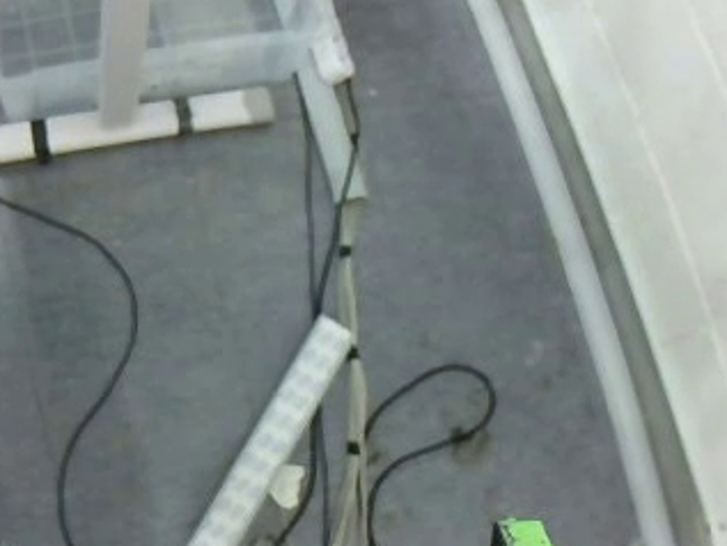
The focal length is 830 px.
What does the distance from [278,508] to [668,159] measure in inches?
31.25

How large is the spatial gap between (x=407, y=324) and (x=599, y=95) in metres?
0.512

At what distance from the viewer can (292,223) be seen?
1.303 m

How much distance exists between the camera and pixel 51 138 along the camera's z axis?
121.6 cm

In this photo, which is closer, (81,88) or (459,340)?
(81,88)

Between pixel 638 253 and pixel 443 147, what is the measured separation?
1.231ft

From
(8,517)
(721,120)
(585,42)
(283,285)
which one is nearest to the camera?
(8,517)

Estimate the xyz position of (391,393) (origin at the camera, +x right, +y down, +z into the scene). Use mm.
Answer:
(43, 182, 1262)

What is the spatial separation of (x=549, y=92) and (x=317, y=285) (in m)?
0.571

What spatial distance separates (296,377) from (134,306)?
0.262m

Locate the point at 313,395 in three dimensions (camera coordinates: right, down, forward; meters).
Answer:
(-0.073, 0.179, 1.212)

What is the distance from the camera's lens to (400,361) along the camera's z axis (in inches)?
50.51

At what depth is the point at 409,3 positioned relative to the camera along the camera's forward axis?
1.507m

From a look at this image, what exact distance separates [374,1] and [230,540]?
0.972 m

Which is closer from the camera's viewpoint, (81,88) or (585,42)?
(81,88)

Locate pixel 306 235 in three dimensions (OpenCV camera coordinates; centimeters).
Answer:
(-8.9, -6.0, 130.2)

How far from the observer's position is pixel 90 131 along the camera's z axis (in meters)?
1.238

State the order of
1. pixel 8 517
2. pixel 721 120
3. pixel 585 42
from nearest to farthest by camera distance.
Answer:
pixel 8 517, pixel 721 120, pixel 585 42

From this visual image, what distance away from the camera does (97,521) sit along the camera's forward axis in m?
1.082

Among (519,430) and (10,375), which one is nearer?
(10,375)

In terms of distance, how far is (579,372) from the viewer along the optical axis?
1.368 m

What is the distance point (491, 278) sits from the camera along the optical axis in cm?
137.4

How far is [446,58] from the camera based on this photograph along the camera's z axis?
4.887 ft
